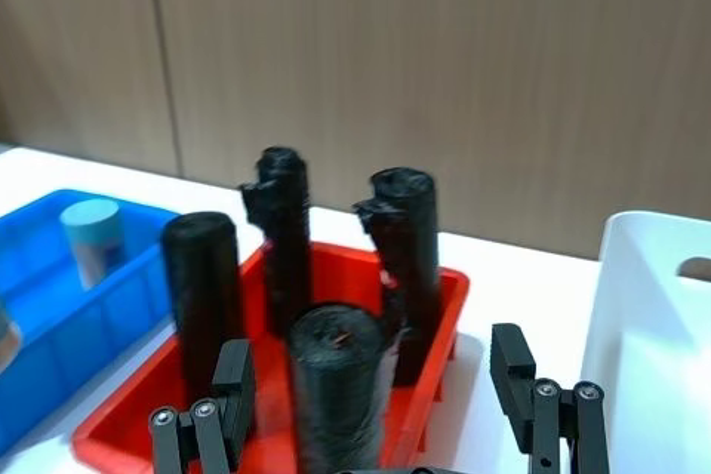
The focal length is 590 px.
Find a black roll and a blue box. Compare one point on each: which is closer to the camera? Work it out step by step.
Black roll: at (199, 240), depth: about 32.6 cm
Blue box: at (76, 328), depth: about 42.1 cm
Compare the depths: 32.6 < 42.1
Closer to the camera: black roll
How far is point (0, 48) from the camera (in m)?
0.82
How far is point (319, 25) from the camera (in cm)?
62.3
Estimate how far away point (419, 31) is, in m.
0.58
